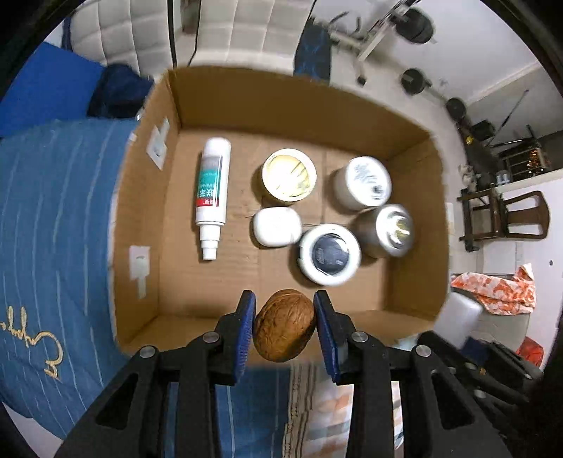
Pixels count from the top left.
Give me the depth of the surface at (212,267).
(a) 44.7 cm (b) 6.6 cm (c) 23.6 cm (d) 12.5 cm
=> c
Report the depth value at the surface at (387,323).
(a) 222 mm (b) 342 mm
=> a
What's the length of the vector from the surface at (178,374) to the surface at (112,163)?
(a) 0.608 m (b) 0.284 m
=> b
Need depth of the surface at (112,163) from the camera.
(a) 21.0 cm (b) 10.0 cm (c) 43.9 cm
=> a
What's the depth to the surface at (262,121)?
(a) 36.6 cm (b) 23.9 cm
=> b
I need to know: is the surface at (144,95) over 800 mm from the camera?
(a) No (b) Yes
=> a
